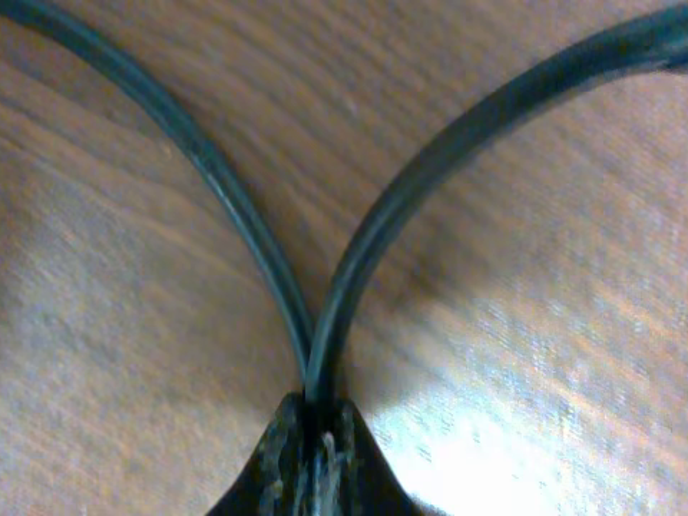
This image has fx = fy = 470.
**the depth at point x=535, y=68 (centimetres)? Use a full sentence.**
The distance from the camera to point x=535, y=68 is 8.9 cm.

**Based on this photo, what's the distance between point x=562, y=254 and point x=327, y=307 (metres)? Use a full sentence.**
Measured in 3D, the distance from point x=562, y=254 to point x=327, y=307 is 0.048 m.

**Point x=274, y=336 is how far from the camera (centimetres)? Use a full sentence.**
Point x=274, y=336 has a depth from the camera of 9.8 cm.

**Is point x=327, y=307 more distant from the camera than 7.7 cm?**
Yep.

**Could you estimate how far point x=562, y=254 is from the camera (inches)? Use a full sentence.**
Looking through the camera, point x=562, y=254 is about 3.7 in away.

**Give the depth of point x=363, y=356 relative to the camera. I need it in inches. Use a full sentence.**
In this image, the depth of point x=363, y=356 is roughly 3.9 in.

